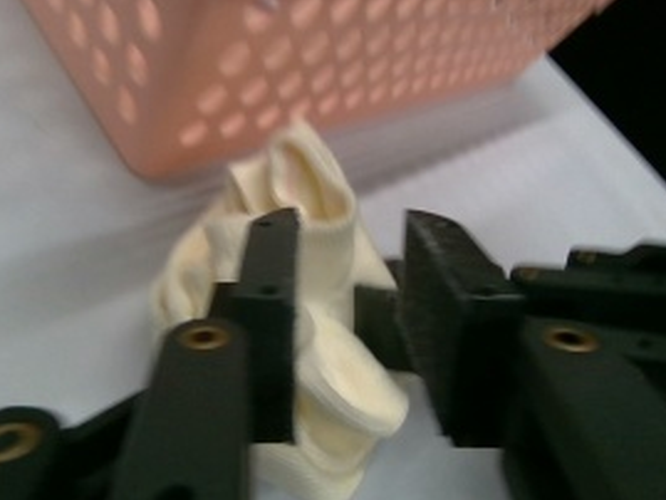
<question>What's the z-distance of the sock @ [318, 199] from the camera?</question>
<answer>142 millimeters</answer>
<question>what depth is the spot at [357, 387] at</question>
<answer>106 millimeters</answer>
<question>Range to the spot at [236, 387]?</question>
<answer>61 millimeters</answer>
<question>Could you estimate how far the spot at [488, 355] is from the camera?</question>
<answer>80 millimeters</answer>
<question>Does the spot at [11, 125] or the spot at [612, 397] sit farther from the camera?</question>
<answer>the spot at [11, 125]</answer>
<question>Camera-to-spot at [229, 199] range?</question>
<answer>151 millimeters</answer>
